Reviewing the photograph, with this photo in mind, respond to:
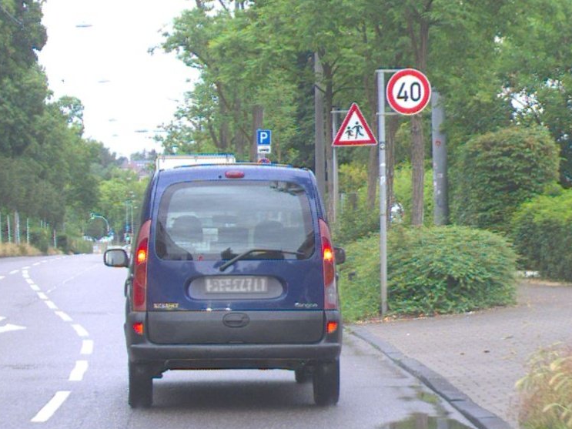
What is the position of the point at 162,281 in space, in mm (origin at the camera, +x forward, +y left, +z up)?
(19098, 893, -479)

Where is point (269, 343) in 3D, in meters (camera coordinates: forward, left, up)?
(18.98, 0.12, -0.92)

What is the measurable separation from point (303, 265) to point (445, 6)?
72.3 ft

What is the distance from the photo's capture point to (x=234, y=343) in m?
19.0

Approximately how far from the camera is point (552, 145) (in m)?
53.0

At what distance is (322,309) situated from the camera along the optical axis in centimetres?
1899

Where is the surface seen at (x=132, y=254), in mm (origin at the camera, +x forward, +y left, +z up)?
(21485, 1251, -326)

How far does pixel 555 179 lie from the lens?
52.8m

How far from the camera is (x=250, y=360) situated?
19.0 meters

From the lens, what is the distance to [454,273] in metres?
34.3

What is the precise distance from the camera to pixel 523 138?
5304 cm

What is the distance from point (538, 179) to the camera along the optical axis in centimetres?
5330

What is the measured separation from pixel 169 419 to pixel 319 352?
3.90ft

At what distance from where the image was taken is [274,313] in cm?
1895
